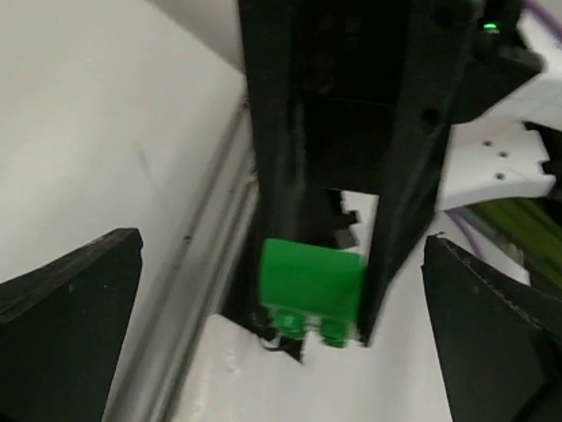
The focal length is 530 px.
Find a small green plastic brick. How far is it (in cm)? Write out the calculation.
Position in the image: (310, 283)
Edges: (260, 284), (358, 302)
Span in pixels = sqrt((358 - 260)^2 + (302 - 284)^2) = 100 px
True span ≈ 3.2 cm
Distance from the camera = focal length * true span / span in pixels = 530 * 3.2 / 100 = 17.0 cm
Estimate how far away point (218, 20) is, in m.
0.765
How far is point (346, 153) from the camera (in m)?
0.229
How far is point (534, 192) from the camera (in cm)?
49.9
